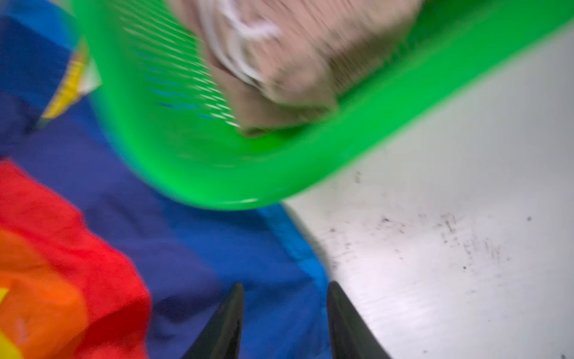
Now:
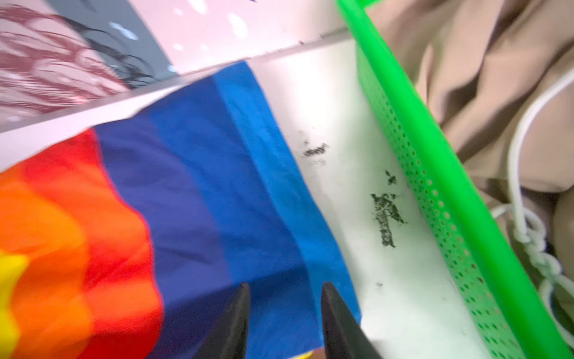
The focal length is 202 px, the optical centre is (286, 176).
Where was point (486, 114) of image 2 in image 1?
out of view
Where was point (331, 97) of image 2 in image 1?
out of view
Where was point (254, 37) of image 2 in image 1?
out of view
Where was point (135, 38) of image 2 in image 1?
out of view
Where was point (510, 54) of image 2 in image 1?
out of view
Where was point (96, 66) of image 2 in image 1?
out of view
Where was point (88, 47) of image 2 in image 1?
out of view
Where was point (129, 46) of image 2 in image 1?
out of view
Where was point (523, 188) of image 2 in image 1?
out of view
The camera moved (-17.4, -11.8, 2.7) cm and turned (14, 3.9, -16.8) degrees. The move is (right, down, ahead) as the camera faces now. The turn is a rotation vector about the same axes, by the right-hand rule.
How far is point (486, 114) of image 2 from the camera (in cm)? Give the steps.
Same point in image 1: out of view, so can't triangulate
Estimated depth: about 13.9 cm
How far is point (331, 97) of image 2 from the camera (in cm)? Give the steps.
Same point in image 1: out of view, so can't triangulate
Estimated depth: about 24.2 cm
